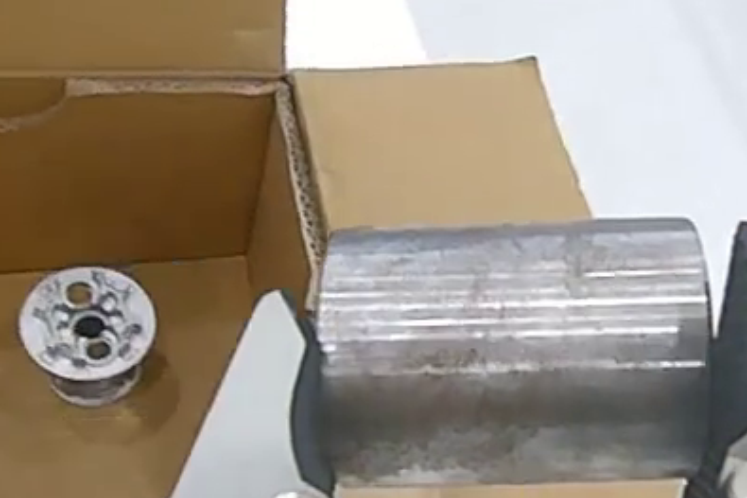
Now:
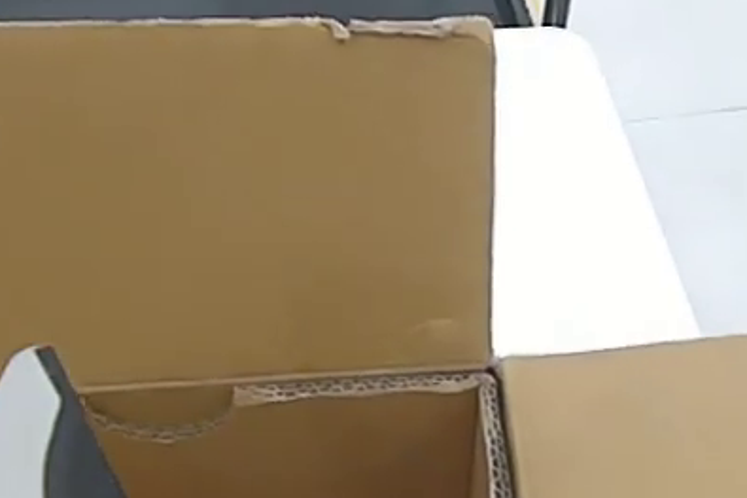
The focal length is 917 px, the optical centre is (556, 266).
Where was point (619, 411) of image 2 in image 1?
[393, 113]
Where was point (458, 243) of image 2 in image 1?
out of view
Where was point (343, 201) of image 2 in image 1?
out of view
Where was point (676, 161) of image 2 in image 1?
out of view
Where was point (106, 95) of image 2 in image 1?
out of view
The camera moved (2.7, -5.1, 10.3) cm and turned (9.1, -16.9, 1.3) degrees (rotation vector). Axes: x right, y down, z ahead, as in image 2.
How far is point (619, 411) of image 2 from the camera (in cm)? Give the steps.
Same point in image 1: (393, 113)
Lens distortion: small
With the camera's turn undone = (393, 113) rotated by (-9.1, 16.9, -1.3) degrees = (665, 262)
Shift in y = 262 - 411 = -149 px
Pixels from centre = 262 - 266 = -4 px
Depth = (focal length * move down - pixels from centre * move ahead) / shift = (917 * (-5.1) - (-4) * 10.3) / (-149) = (-4676.7 - (-41.2)) / (-149) = -4635.5 / (-149) = 31.1 cm
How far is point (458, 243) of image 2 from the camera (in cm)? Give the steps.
Same point in image 1: out of view, so can't triangulate
Estimated depth ≈ 30.6 cm
